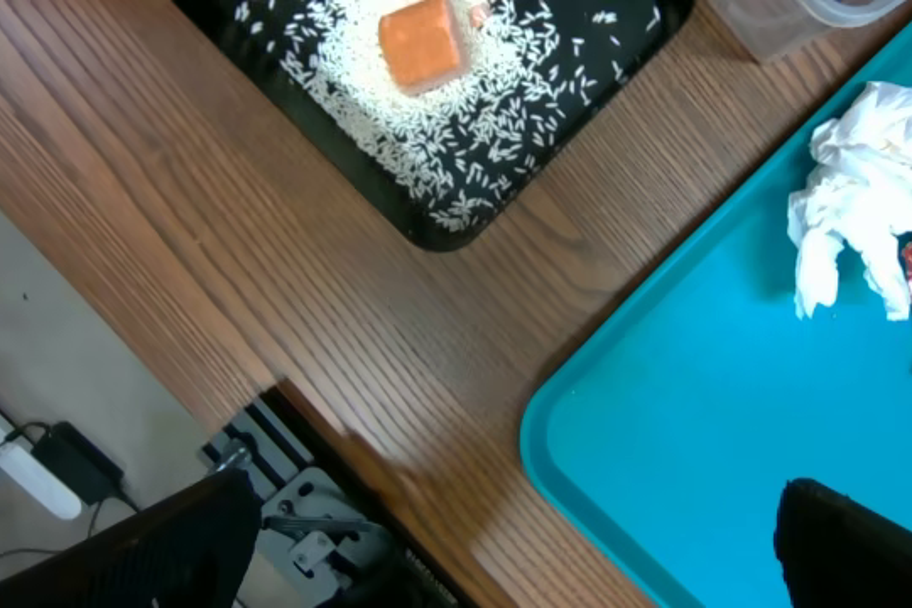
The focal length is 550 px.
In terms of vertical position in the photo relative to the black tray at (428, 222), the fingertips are further down.
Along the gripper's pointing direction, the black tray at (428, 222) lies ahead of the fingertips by 9.1 in.
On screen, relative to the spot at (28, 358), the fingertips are lower.
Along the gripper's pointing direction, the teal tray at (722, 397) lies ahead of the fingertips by 7.4 in.
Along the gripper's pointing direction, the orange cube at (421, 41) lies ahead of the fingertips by 9.2 in.
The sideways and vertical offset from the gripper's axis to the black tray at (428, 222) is 2.0 in left and 0.9 in down.
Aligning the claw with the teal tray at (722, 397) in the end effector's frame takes 4.6 in right and 4.4 in down.
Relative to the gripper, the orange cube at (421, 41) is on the left.
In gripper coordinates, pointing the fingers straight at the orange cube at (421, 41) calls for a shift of 1.9 in left and 2.8 in up.
